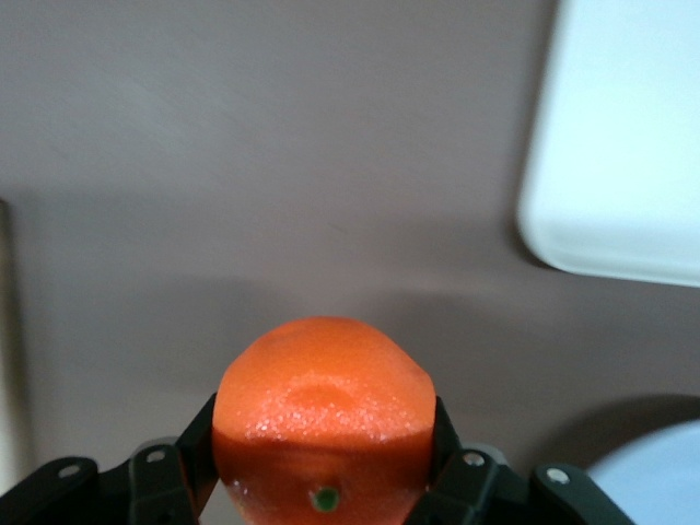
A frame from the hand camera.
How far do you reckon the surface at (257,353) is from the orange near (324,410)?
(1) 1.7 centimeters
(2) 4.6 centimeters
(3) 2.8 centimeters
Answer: (3) 2.8 centimeters
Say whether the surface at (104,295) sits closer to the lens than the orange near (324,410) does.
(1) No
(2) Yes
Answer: (1) No
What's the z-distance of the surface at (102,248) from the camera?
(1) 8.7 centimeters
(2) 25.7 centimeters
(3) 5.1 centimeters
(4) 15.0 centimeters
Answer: (2) 25.7 centimeters
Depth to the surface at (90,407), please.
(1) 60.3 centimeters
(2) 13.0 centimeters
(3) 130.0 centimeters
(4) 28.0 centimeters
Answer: (4) 28.0 centimeters
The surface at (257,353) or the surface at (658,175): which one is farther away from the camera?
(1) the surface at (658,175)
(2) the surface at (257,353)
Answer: (1) the surface at (658,175)
